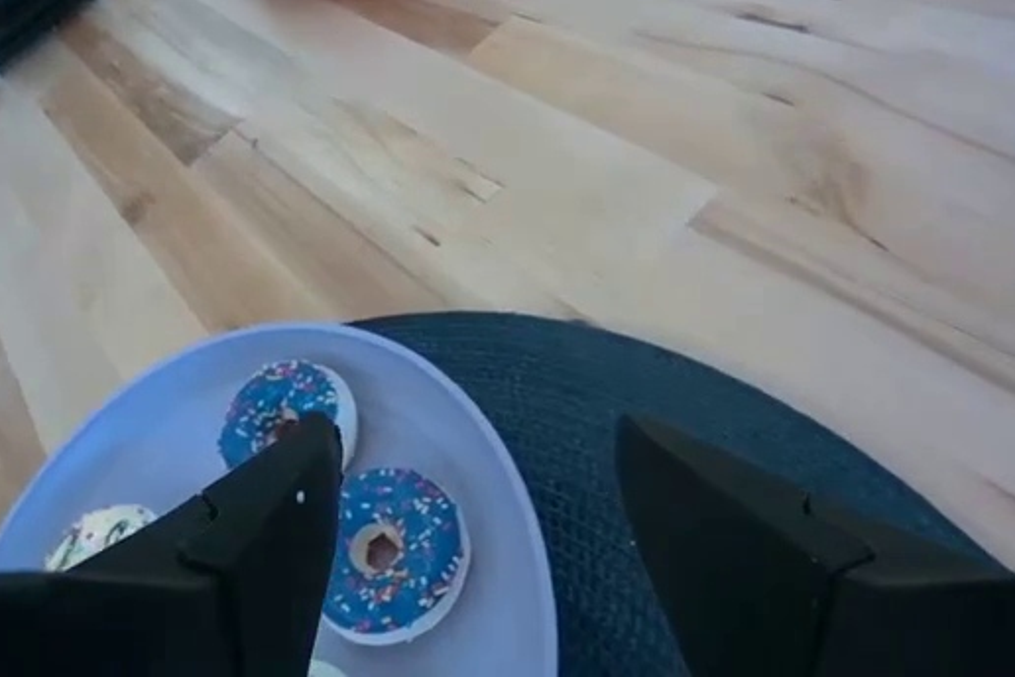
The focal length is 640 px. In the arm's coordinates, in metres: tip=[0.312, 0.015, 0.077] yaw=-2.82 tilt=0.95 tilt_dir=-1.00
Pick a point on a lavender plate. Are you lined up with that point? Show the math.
Lavender plate: at (138, 457)
Where the gripper would land if it went straight down: (542, 525)
Offset right in the picture: about -0.149 m
Offset up in the picture: about 0.040 m
Picture right, in the arm's axes = (cos(yaw), sin(yaw)) = (cos(-2.82), sin(-2.82)) = (-0.949, -0.316)
Picture up, in the arm's axes = (-sin(yaw), cos(yaw)) = (0.316, -0.949)
Move = offset right * picture right + offset up * picture up = -0.149 * (-0.949, -0.316) + 0.040 * (0.316, -0.949) = (0.154, 0.009) m
New position = tip + move = (0.312, 0.015) + (0.154, 0.009) = (0.466, 0.024) m
Distance to move = sqrt(0.154^2 + 0.009^2) = 0.154 m
Lined up (within 0.02 m)? 0.154 >= 0.02, so no
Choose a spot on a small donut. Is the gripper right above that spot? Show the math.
Small donut: at (113, 522)
Where the gripper would land if it went straight down: (542, 525)
Offset right in the picture: about -0.143 m
Offset up in the picture: about 0.014 m
Picture right, in the arm's axes = (cos(yaw), sin(yaw)) = (cos(-2.82), sin(-2.82)) = (-0.949, -0.316)
Picture up, in the arm's axes = (-sin(yaw), cos(yaw)) = (0.316, -0.949)
Move = offset right * picture right + offset up * picture up = -0.143 * (-0.949, -0.316) + 0.014 * (0.316, -0.949) = (0.140, 0.032) m
New position = tip + move = (0.312, 0.015) + (0.140, 0.032) = (0.452, 0.047) m
Distance to move = sqrt(0.140^2 + 0.032^2) = 0.144 m
Lined up (within 0.02 m)? 0.144 >= 0.02, so no
